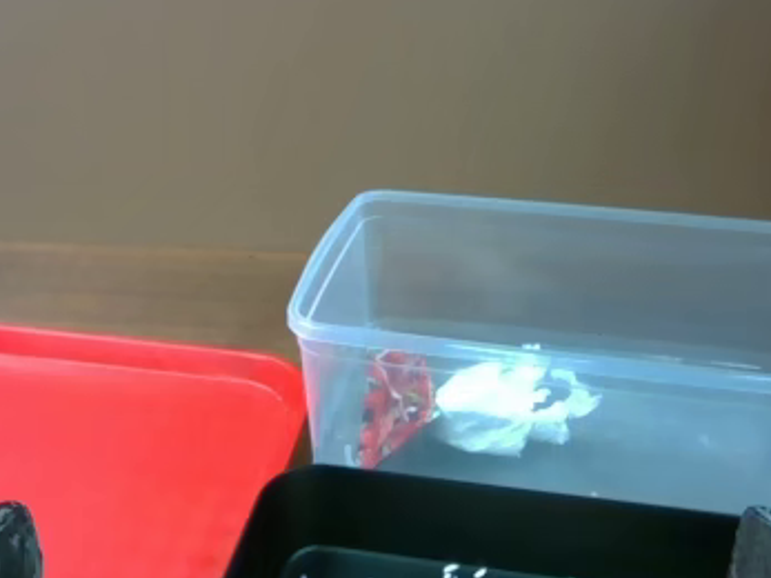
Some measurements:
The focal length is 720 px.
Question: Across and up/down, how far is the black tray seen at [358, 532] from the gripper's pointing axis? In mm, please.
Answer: Left 13 mm; down 171 mm.

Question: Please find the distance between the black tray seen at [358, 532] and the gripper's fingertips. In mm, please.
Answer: 246 mm.

